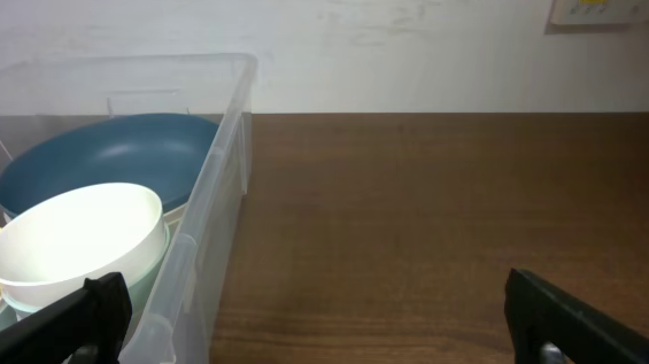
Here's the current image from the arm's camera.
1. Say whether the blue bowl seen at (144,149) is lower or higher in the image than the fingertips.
higher
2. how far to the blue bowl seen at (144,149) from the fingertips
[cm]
about 38.7 cm
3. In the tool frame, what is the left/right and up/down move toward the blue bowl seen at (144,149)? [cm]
left: 19.2 cm / down: 10.1 cm
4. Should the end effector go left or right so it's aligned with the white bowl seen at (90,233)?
left
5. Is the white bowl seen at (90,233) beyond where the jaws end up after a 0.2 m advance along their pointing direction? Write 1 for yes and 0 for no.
0
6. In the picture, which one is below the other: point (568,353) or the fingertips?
point (568,353)
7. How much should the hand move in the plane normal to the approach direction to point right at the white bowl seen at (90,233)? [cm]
left: 12.2 cm / down: 5.4 cm
